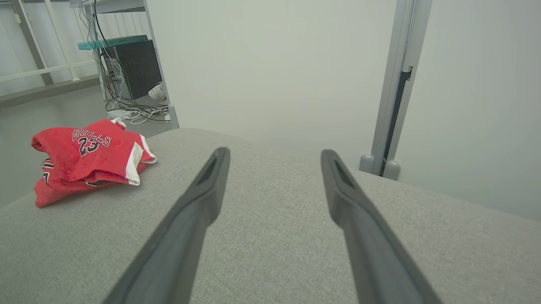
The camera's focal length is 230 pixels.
[INFO] straight-line distance the garment located at (x=90, y=152) to the point at (x=429, y=229): 0.500 meters
[INFO] depth offset the point at (x=429, y=229) relative to the point at (x=471, y=280): 0.062 meters
[INFO] nearer the camera, the point at (x=484, y=217) or the garment located at (x=90, y=152): the point at (x=484, y=217)
[INFO] sensor-to-point at (x=505, y=174) distance: 0.497 meters
[INFO] the point at (x=36, y=3) z distance from camera: 1.925 meters
[INFO] the point at (x=445, y=0) distance from lens: 0.431 meters
[INFO] range to the point at (x=403, y=21): 0.490 meters
